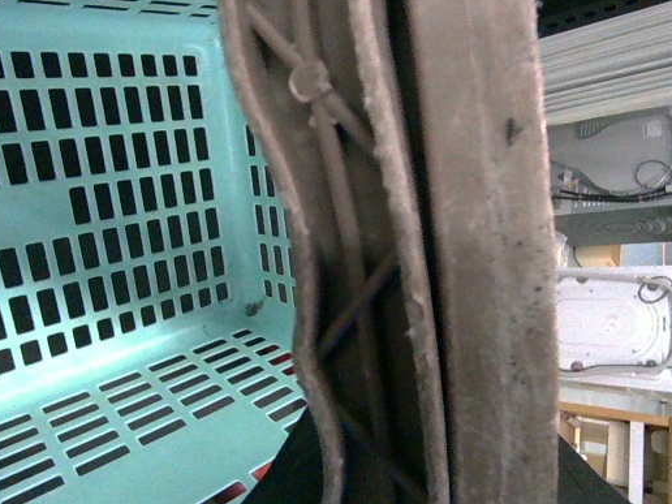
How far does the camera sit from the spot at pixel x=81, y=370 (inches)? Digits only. 12.6
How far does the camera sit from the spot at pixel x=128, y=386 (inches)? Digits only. 12.3
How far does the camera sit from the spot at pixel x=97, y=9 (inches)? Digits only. 11.0
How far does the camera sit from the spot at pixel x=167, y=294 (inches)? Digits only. 13.7
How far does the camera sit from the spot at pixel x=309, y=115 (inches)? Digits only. 3.0
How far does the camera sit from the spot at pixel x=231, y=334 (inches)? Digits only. 14.4
